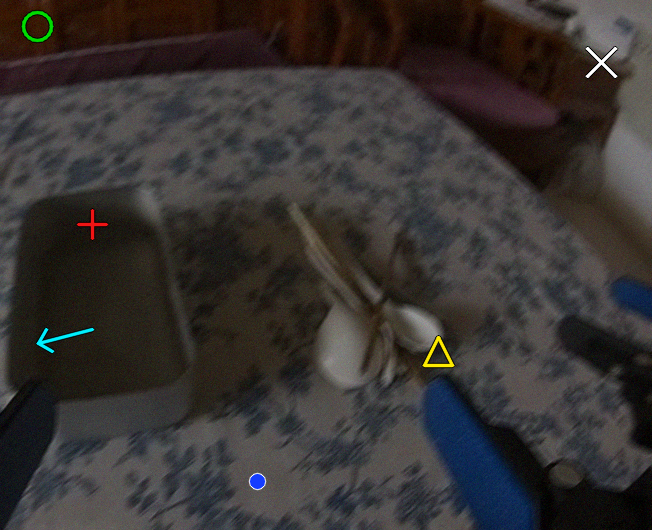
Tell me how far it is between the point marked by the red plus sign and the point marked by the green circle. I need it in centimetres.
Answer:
About 107.4 cm.
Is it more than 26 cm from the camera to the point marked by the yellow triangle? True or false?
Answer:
True.
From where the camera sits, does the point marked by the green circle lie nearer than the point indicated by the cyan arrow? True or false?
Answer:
False.
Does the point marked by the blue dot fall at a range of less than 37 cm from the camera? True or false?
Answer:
True.
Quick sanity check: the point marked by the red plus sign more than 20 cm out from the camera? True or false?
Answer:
True.
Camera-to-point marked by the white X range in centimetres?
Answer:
About 134.4 cm.
